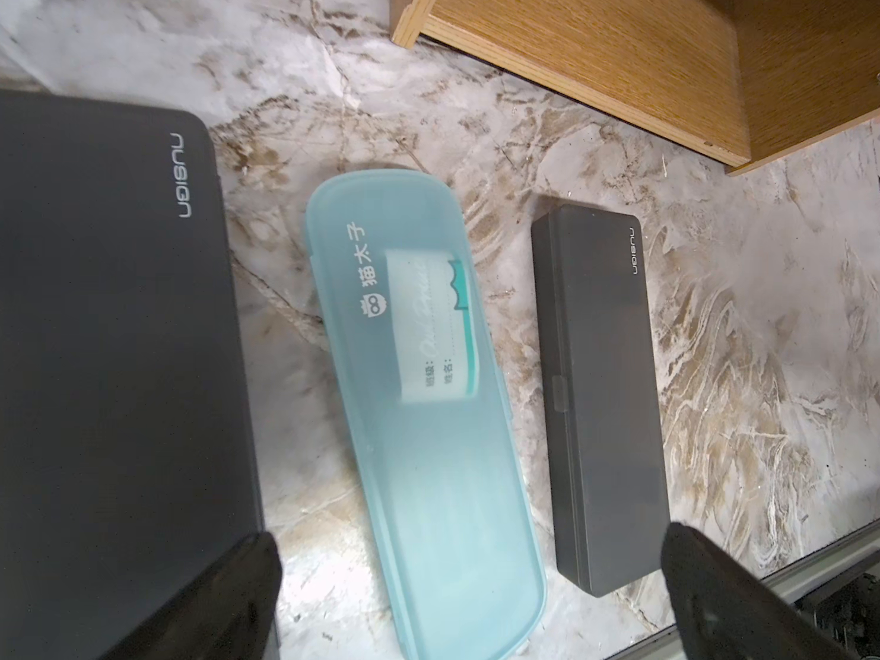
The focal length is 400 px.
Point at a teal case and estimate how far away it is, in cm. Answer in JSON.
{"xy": [393, 268], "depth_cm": 17.2}
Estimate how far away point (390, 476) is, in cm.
16.4
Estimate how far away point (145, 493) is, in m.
0.120
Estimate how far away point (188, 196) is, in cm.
13.3
